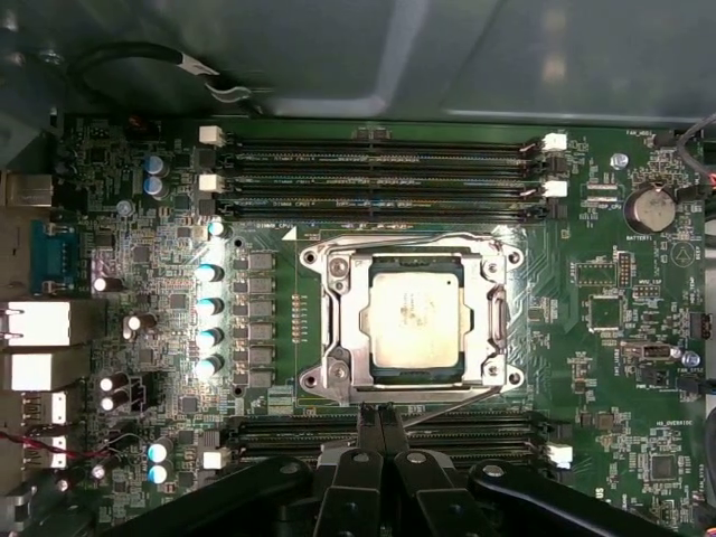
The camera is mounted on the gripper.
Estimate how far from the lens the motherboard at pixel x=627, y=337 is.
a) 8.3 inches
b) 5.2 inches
a)
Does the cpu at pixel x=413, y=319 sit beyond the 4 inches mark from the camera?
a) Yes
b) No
a)
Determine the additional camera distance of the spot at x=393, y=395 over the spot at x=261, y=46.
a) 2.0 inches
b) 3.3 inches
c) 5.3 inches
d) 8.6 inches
a)
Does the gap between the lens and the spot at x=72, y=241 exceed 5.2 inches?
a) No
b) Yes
b)
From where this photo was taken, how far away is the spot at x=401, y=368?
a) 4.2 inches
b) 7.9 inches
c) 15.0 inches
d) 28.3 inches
b)
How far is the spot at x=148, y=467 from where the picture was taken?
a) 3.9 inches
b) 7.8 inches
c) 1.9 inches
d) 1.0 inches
b)
